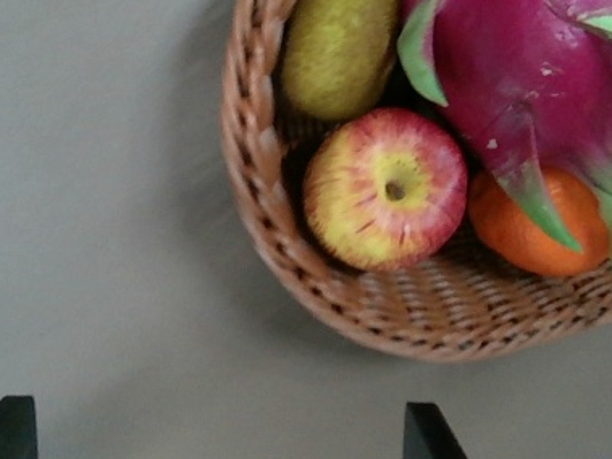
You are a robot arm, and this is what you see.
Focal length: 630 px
Let me check the distance from pixel <113, 367> to pixel <26, 450>.
[A] 10.0 cm
[B] 18.8 cm
Answer:
B
What's the 3D distance pixel <523, 380> to pixel <473, 430>?
[A] 6.1 cm
[B] 4.4 cm
Answer:
B
What distance separates pixel <110, 294> from the camera?
[A] 31.9 cm
[B] 46.6 cm
Answer:
A
How far apart, point to point, are pixel <567, 220> and pixel <570, 422>?
[A] 62.0 cm
[B] 17.9 cm
[C] 27.1 cm
[D] 41.0 cm
Answer:
B
Tell me how far into the scene pixel <567, 220> sits, measured from the camera.
[A] 63.8 cm
[B] 13.7 cm
[C] 29.6 cm
Answer:
C
camera distance: pixel <570, 422> less than pixel <113, 367>?
[A] Yes
[B] No
Answer:
B
In terms of distance from the camera, by what margin does pixel <523, 380> exceed pixel <26, 450>?
[A] 25.6 cm
[B] 12.3 cm
[C] 17.7 cm
[D] 36.9 cm
Answer:
A
Can you tell if pixel <473, 430> is more than 20 cm away from the camera?
[A] Yes
[B] No
Answer:
A
